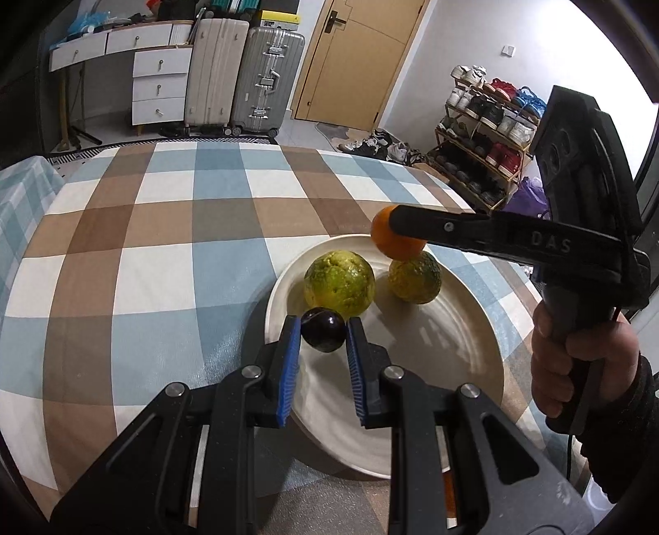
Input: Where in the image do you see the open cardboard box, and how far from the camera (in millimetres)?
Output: I can't spot any open cardboard box.
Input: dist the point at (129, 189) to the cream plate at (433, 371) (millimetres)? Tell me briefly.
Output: Approximately 369 mm.
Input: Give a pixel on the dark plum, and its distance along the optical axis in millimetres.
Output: (323, 330), 123 mm
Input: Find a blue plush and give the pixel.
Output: I can't find the blue plush in this picture.
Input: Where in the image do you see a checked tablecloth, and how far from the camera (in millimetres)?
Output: (165, 247), 194 mm
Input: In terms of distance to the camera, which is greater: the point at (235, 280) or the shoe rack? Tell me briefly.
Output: The shoe rack, I'd say.
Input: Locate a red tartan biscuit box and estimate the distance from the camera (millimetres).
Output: I can't see the red tartan biscuit box here.
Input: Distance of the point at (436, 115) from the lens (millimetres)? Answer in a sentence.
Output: That's 2029 mm.
